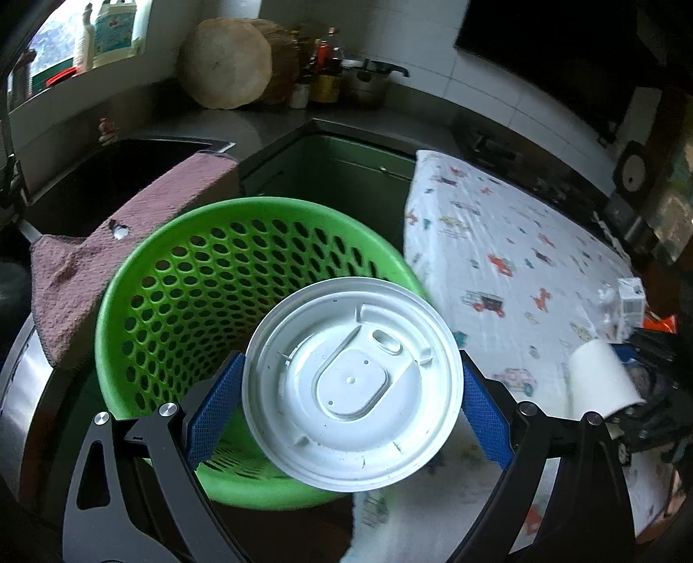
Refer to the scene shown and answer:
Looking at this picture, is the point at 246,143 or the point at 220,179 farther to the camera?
the point at 246,143

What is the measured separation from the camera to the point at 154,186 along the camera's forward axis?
11.28 inches

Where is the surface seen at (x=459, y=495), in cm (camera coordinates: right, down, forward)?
(7.3, 14.1, 12.1)

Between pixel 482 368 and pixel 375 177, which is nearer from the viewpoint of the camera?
pixel 482 368

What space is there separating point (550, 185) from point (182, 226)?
102.9cm

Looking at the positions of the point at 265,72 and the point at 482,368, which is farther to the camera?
the point at 265,72

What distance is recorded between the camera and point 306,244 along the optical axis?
29.3 centimetres

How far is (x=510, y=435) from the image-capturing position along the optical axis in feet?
0.197

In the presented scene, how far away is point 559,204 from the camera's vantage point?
2.329 feet

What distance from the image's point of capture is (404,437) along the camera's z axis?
94 millimetres

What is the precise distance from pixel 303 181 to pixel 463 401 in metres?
0.719

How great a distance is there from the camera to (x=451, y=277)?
0.263 meters

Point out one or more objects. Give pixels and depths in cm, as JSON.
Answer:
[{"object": "white plastic lid", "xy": [352, 386], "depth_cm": 10.9}, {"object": "green basket", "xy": [182, 277], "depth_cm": 24.1}]

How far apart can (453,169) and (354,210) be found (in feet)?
1.184

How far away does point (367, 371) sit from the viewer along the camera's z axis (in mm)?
112

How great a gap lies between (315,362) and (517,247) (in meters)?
0.360

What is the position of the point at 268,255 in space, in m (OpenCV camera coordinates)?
(-0.093, -0.028, 0.301)

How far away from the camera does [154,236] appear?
0.645 feet
